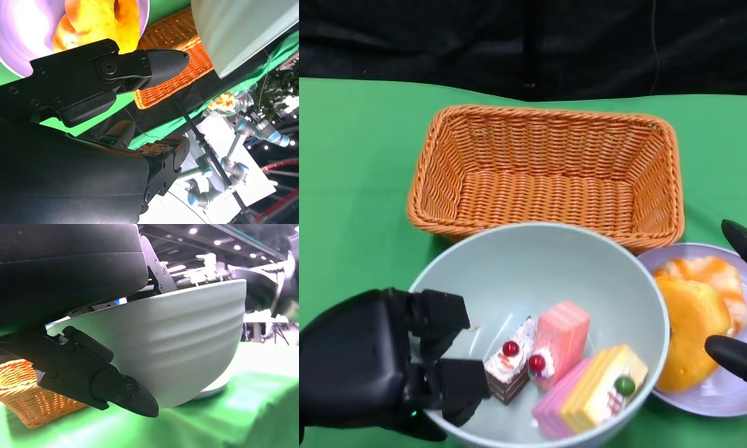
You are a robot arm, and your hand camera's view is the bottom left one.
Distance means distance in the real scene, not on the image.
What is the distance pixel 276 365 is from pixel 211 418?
271 mm

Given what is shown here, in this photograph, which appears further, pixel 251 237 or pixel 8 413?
pixel 251 237

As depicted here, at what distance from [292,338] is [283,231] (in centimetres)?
277.6

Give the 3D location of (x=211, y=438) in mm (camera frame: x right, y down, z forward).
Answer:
(70, 123, 217)

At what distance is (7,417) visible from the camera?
0.295m

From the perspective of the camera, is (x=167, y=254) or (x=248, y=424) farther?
(x=167, y=254)

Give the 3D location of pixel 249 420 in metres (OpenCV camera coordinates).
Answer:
(0.131, 0.114, 0.244)

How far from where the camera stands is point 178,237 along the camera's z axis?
13.354 feet

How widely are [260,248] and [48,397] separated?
565.0 cm

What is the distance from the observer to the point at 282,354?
49.6 centimetres

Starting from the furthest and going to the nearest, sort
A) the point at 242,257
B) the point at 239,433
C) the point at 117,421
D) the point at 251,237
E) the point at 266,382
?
1. the point at 242,257
2. the point at 251,237
3. the point at 266,382
4. the point at 117,421
5. the point at 239,433

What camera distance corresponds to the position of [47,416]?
270mm

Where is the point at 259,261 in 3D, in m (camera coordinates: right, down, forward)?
(2.911, -2.054, 4.944)

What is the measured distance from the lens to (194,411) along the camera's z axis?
10.77 inches

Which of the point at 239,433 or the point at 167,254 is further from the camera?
the point at 167,254

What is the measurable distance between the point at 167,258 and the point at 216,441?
5188 mm

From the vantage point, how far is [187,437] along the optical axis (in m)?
0.223

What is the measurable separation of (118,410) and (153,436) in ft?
0.276

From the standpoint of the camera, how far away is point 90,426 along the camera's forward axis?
25.8 cm

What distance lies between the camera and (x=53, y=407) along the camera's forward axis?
27.2 cm

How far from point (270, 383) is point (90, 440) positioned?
32.2 centimetres

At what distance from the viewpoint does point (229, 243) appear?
4457 mm

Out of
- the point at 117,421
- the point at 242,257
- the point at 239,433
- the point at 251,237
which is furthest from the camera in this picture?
the point at 242,257
